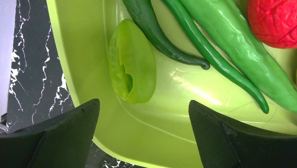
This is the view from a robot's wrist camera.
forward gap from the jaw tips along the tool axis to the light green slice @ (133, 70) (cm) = 3.7
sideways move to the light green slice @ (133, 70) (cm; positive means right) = -1.1
